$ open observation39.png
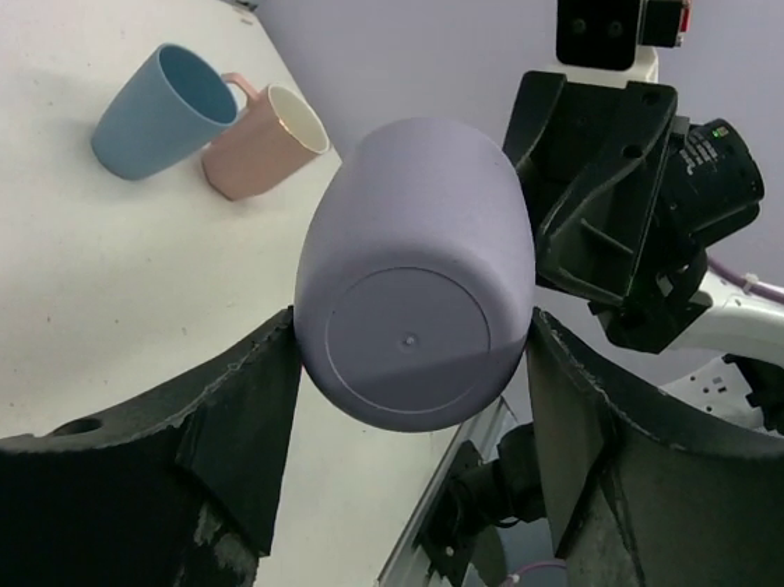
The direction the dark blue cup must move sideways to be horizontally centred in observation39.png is right.
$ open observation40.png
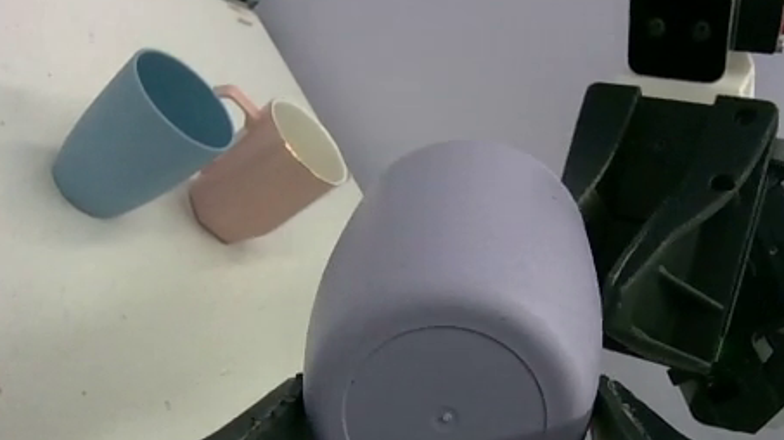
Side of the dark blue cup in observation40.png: left.
